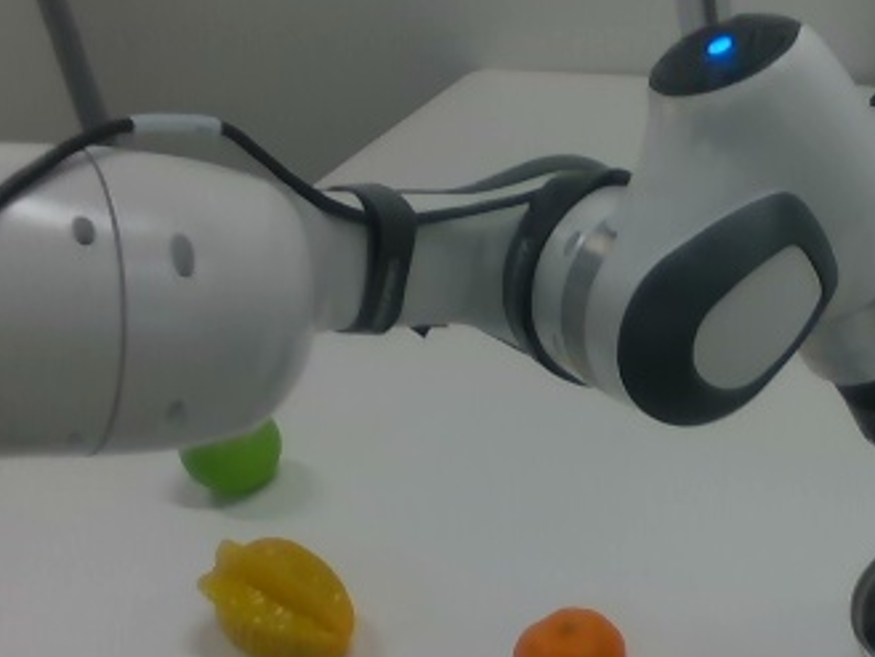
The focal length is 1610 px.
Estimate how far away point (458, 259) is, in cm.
74.3
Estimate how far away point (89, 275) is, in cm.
52.8
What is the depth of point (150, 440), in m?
0.565
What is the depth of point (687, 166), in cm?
68.1
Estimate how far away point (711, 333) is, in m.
0.679
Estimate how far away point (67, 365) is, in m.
0.530
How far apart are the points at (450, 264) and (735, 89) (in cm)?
15.9
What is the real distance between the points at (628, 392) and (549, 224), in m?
0.093
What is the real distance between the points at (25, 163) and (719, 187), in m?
0.276
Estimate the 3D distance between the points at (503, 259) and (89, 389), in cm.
24.8
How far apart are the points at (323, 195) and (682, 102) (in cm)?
15.8
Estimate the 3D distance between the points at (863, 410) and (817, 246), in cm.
13.6
